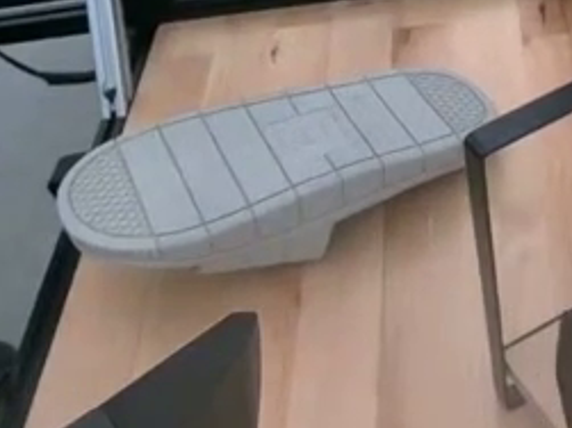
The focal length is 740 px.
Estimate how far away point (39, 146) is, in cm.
187.4
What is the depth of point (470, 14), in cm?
54.4
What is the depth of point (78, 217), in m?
0.390
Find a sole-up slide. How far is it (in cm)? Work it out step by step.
Position in the image: (276, 169)
Edges: (262, 101), (297, 261)
Size in the image = √((297 - 262)² + (261 - 101)²) = 164 px
Physical size ≈ 9.5 cm
Distance from the camera = focal length × physical size / size in the image = 740 × 9.5 / 164 = 42.9 cm
